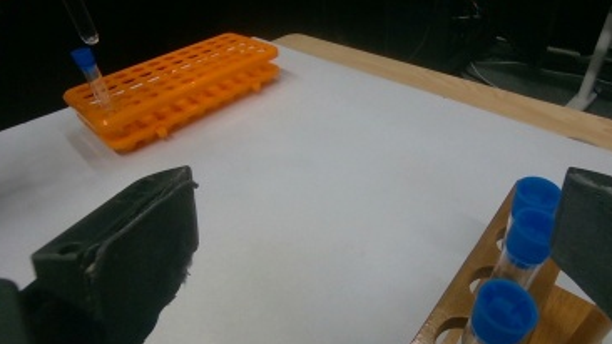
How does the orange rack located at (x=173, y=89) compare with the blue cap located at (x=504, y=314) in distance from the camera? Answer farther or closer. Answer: Farther
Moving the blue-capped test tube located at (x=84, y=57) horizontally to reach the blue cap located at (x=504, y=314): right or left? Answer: Right
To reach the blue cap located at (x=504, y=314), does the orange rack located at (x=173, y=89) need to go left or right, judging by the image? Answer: Right
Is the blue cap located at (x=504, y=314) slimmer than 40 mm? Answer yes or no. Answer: Yes
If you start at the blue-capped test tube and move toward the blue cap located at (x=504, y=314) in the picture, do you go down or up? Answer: Down
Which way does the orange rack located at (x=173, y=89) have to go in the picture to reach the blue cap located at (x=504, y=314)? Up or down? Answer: Down
